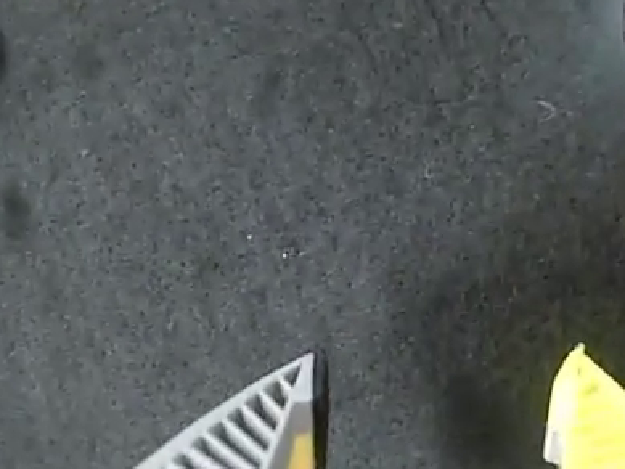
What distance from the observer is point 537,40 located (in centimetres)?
14.1

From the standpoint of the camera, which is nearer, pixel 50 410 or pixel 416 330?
pixel 416 330

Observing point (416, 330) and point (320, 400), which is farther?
point (416, 330)

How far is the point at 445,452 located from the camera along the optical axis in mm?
139

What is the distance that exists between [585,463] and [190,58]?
12.3 centimetres

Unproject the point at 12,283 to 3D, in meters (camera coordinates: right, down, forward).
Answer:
(-0.074, 0.012, 0.187)

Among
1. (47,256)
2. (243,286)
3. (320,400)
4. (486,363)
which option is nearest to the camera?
(320,400)

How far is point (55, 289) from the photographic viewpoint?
181 millimetres

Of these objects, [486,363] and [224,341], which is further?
[224,341]

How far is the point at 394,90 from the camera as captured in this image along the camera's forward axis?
0.15m

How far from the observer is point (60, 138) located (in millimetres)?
186

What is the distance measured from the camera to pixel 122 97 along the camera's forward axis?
0.18 meters

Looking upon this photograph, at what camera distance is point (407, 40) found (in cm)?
15.2

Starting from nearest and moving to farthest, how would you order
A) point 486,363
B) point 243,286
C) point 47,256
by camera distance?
1. point 486,363
2. point 243,286
3. point 47,256

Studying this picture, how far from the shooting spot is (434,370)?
141 millimetres

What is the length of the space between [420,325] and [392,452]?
2.6 centimetres

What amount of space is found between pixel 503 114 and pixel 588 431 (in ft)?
0.21

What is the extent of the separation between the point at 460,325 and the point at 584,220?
3.0 centimetres

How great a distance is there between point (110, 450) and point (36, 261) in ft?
0.17

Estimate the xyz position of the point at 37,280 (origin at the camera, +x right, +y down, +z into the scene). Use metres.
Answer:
(-0.067, 0.011, 0.184)

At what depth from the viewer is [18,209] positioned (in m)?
0.19

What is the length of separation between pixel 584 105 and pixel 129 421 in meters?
0.12

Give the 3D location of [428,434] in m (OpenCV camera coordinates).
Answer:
(0.023, 0.039, 0.140)
